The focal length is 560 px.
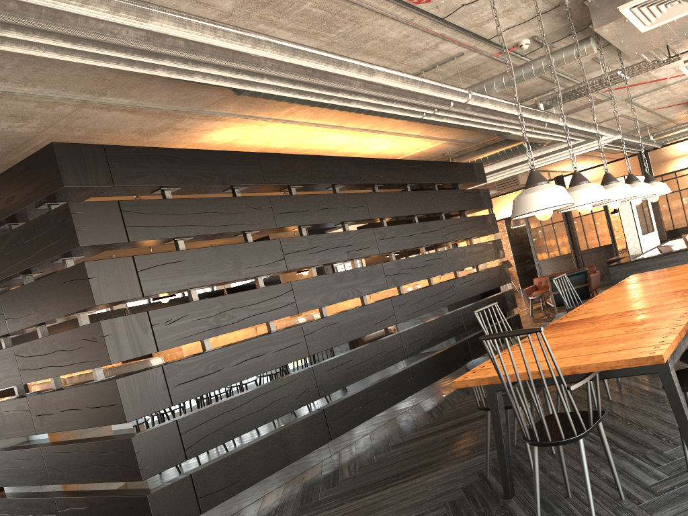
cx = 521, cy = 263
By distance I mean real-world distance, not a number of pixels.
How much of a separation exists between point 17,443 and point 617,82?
626cm

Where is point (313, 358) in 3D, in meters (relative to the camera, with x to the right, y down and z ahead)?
(-1.86, 0.85, 5.00)

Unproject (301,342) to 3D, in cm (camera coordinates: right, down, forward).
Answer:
(-191, 68, 486)

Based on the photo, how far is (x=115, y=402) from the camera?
3589 millimetres

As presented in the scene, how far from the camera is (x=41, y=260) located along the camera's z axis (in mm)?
3755

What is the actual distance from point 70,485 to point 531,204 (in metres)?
4.06

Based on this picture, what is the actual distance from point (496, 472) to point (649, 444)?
3.29 ft

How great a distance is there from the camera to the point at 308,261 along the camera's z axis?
5.10m

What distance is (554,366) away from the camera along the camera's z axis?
9.01 ft

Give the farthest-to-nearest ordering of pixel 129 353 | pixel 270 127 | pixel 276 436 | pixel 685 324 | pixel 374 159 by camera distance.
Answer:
pixel 374 159, pixel 270 127, pixel 276 436, pixel 129 353, pixel 685 324

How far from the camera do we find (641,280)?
5.51 metres

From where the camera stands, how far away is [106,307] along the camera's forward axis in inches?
153

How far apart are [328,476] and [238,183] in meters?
2.49

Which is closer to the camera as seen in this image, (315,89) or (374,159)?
(315,89)

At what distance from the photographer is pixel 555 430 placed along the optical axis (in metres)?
2.80

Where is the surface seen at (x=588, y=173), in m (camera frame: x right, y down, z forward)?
(1.48, -2.01, 12.41)

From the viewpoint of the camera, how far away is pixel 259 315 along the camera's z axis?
4548mm

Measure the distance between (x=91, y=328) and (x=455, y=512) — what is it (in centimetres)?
262

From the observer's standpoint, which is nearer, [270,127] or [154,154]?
[154,154]

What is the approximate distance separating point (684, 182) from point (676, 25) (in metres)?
8.31

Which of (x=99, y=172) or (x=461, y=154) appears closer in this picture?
(x=99, y=172)

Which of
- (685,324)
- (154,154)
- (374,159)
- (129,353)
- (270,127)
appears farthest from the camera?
(374,159)

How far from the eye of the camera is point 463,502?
3.33 m
